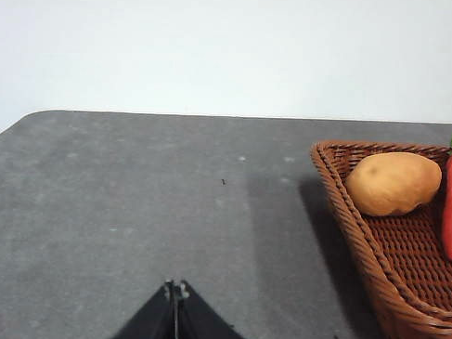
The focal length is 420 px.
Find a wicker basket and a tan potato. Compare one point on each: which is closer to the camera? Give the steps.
Wicker basket: at (425, 315), depth ≈ 23.0 cm
Tan potato: at (388, 183), depth ≈ 38.6 cm
Compare the depths: 23.0 < 38.6
Closer to the camera: wicker basket
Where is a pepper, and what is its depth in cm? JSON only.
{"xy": [450, 237], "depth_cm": 35.3}
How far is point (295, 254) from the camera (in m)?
0.38
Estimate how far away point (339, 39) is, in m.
0.67
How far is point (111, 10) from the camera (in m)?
0.67
